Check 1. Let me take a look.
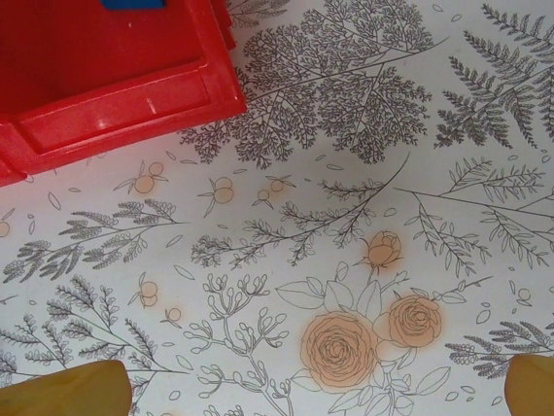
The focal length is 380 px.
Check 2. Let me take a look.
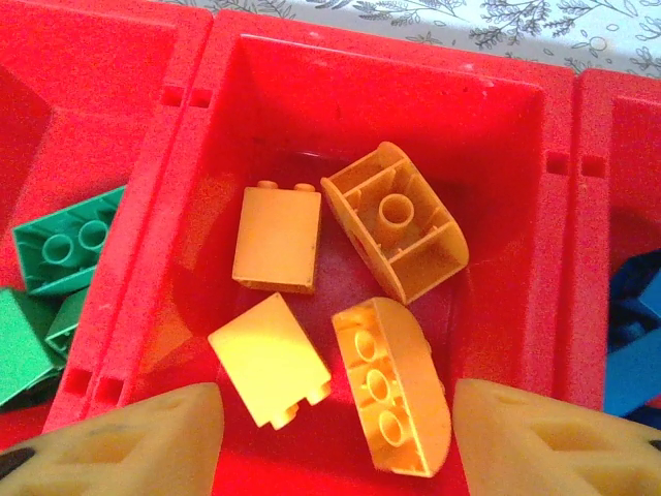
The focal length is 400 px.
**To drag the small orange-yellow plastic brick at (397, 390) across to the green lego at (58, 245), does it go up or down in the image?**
up

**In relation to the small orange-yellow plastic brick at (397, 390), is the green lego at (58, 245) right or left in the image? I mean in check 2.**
left

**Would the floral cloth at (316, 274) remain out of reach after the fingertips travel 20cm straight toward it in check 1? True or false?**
false

